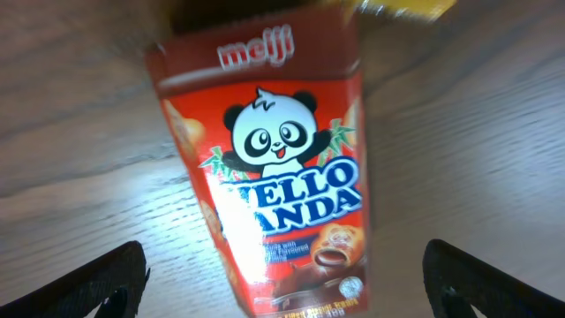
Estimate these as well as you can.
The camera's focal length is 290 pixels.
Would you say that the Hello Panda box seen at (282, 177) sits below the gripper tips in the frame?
No.
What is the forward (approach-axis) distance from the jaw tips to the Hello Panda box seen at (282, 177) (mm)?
24 mm.
